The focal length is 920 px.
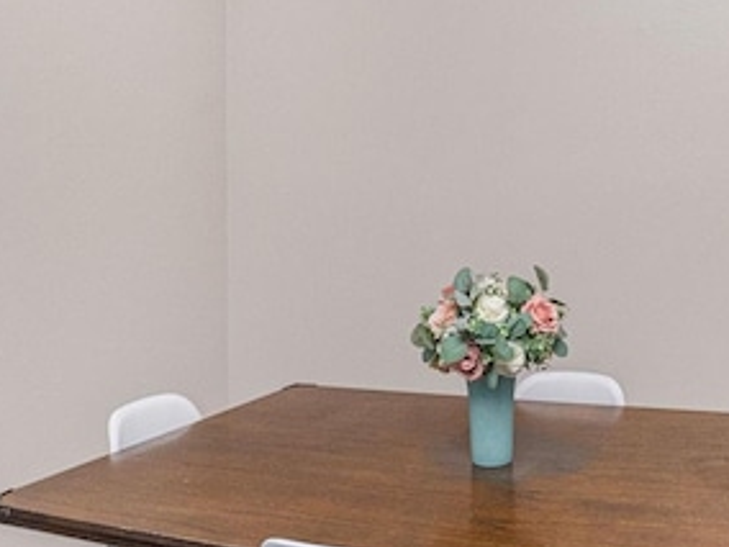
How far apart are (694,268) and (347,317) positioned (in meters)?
1.21

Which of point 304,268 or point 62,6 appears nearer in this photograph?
point 62,6

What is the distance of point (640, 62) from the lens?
8.62 feet

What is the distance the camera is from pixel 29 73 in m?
2.65

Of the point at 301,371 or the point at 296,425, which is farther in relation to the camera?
the point at 301,371

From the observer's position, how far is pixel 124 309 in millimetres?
3036

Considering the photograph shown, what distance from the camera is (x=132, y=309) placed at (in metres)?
3.07

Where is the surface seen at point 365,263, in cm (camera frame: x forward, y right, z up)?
(320, 1, 4)

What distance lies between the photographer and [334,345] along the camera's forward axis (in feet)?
10.8

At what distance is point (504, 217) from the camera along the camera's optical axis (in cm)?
292

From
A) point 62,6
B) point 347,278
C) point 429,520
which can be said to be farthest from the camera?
point 347,278

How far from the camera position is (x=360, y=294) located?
10.6ft

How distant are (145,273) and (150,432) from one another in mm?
999

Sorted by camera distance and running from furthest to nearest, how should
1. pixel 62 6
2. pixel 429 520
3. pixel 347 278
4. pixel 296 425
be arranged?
pixel 347 278 > pixel 62 6 > pixel 296 425 > pixel 429 520

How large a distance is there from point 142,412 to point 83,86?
1.12 m

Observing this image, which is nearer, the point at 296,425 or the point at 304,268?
the point at 296,425

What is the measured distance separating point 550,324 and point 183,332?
1874 mm

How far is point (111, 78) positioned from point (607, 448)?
6.31 feet

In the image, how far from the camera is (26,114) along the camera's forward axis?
2.66 meters

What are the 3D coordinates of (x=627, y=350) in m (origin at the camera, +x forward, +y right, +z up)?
(2.74, 0.80, -0.24)

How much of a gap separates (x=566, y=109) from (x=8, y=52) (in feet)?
5.17

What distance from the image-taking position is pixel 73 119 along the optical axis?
2.80 m

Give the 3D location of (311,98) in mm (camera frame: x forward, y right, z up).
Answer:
(3247, -178, 617)
